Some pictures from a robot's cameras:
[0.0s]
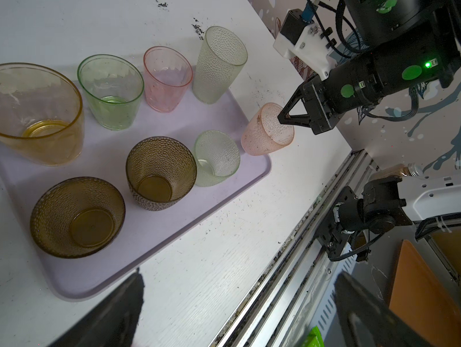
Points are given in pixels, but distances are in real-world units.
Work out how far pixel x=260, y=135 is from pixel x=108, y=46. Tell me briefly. Roughly 31.6 centimetres in a straight line.
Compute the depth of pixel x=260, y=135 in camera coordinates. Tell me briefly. About 31.7 centimetres.
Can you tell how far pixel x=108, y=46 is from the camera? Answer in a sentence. It's roughly 36.1 centimetres from the lens.
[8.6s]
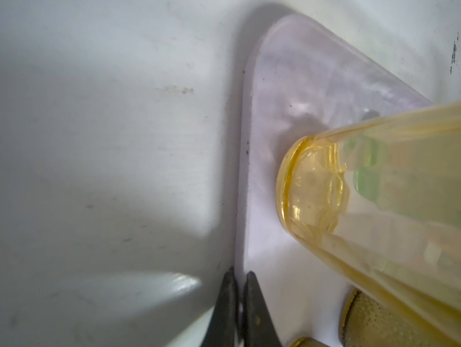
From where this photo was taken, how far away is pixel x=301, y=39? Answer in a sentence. The depth is 9.6 centimetres.
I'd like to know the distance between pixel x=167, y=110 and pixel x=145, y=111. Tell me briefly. Straight line: 0.7 centimetres.
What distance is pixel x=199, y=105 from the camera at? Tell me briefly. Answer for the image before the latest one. 40.4 centimetres from the camera.
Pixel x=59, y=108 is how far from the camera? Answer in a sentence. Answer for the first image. Its depth is about 26.1 centimetres.
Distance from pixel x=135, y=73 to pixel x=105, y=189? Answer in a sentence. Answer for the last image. I get 3.6 centimetres.
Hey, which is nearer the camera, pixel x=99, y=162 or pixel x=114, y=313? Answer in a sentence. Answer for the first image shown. Pixel x=114, y=313 is in front.
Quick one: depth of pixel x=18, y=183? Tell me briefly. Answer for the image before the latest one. Maybe 24.6 centimetres.
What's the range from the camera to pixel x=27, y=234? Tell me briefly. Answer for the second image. Depth: 5.6 centimetres.
